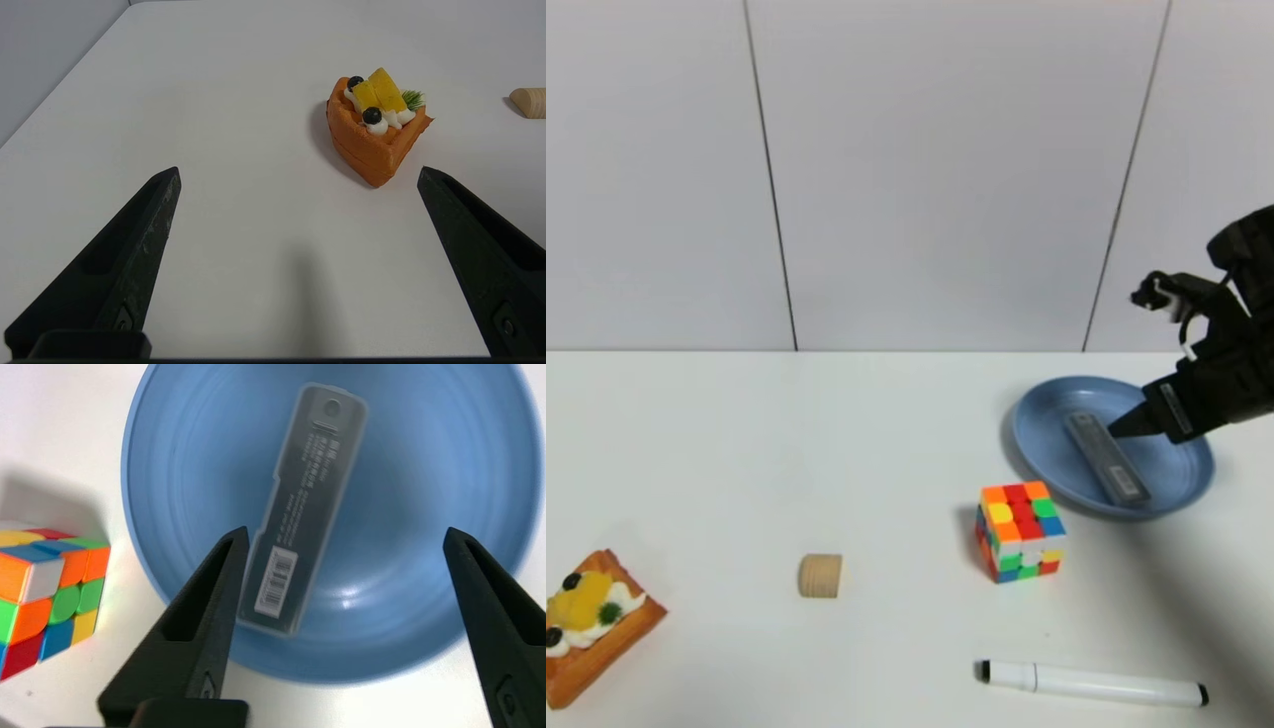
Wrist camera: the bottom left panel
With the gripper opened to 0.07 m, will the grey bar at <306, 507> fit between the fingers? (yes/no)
Yes
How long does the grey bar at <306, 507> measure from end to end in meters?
About 0.127 m
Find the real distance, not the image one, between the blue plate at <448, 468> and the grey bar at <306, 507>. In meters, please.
About 0.082 m
